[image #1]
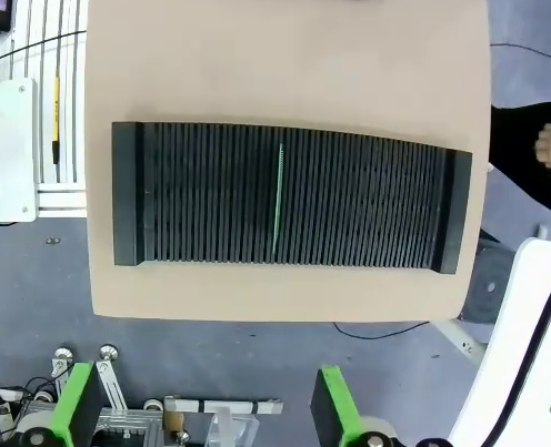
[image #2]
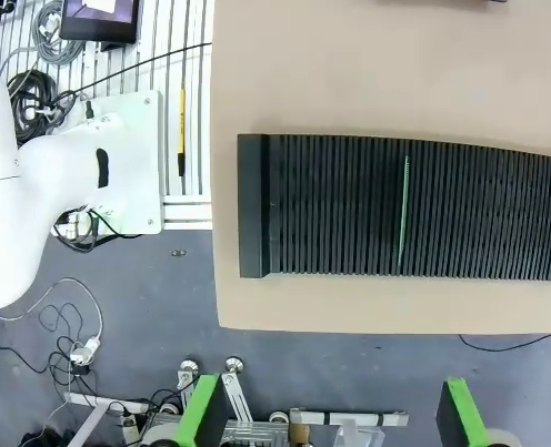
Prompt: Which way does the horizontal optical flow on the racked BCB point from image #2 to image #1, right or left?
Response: left

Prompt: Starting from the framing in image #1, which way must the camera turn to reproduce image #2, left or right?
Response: left

